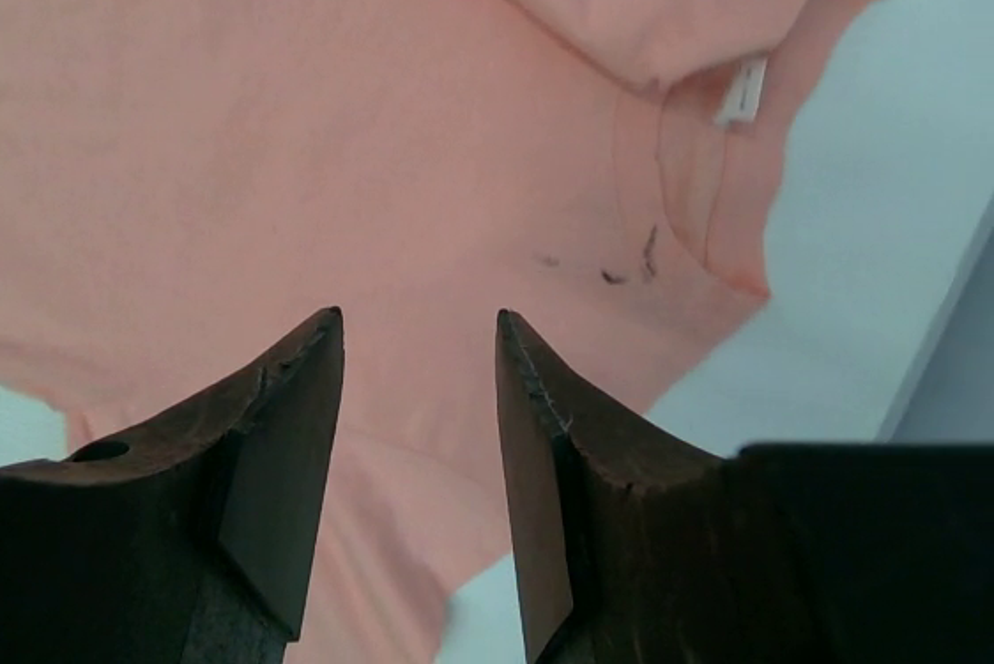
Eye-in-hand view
<question>Going 37 centimetres along the direction the fingers point: short of the collar label seen at <738, 92> still?</question>
<answer>no</answer>
<question>How far do I shift left or right to line up with the collar label seen at <738, 92> in cm? A rough figure will do.</question>
<answer>right 13 centimetres</answer>
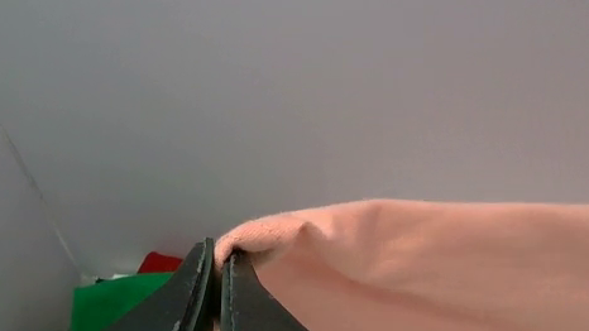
<question>Going 10 centimetres along the direction the fingers point: short of the dark red t-shirt seen at <159, 260> still?</question>
<answer>yes</answer>
<question>How far do I shift left or right to line up with the dark red t-shirt seen at <159, 260> in cm? A rough figure will do.</question>
<answer>left 9 centimetres</answer>
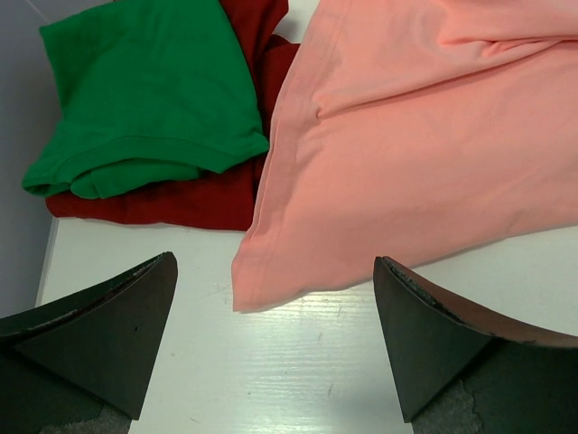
<question>Going 10 centimetres along the direction the fingers point: short of the green shirt seen at <144, 90> still?</question>
<answer>yes</answer>
<question>How far do I shift left or right to line up with the red shirt seen at <181, 203> in cm? A rough figure will do.</question>
<answer>left 10 centimetres</answer>
